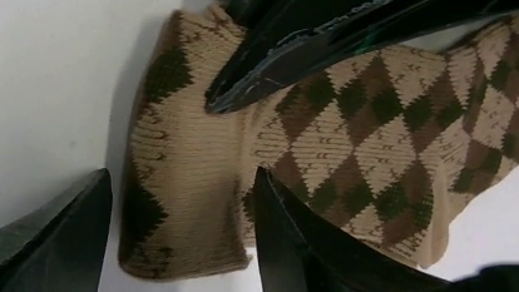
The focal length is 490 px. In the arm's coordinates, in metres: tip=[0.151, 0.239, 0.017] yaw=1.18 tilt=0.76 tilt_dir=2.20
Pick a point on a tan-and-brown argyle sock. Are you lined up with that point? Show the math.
Tan-and-brown argyle sock: at (386, 142)
Spot straight below the gripper: (180, 182)
Gap right in the picture ~ 0.086 m
Gap up in the picture ~ 0.001 m
Picture right, in the arm's axes = (cos(yaw), sin(yaw)) = (cos(1.18), sin(1.18)) = (0.381, 0.925)
Picture up, in the arm's axes = (-sin(yaw), cos(yaw)) = (-0.925, 0.381)
Move = gap right * picture right + gap up * picture up = 0.086 * (0.381, 0.925) + 0.001 * (-0.925, 0.381) = (0.032, 0.080) m
Goal = tip + move = (0.151, 0.239) + (0.032, 0.080) = (0.183, 0.319) m
Distance to move = sqrt(0.032**2 + 0.080**2) = 0.086 m
Lined up (within 0.02 m)? 0.086 >= 0.02, so no
